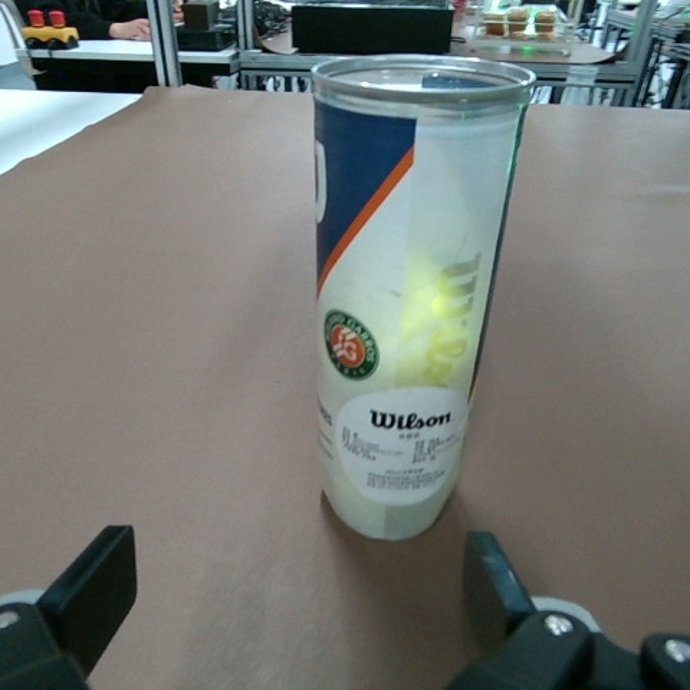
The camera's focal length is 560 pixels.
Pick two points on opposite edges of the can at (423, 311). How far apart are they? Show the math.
True size ≈ 21.0 cm
Edge pixels: (423, 56), (423, 529)
Apparent size = 529 - 56 = 473 px
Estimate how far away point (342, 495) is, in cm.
27.0
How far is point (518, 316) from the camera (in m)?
0.457
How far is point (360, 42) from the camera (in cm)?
155.4
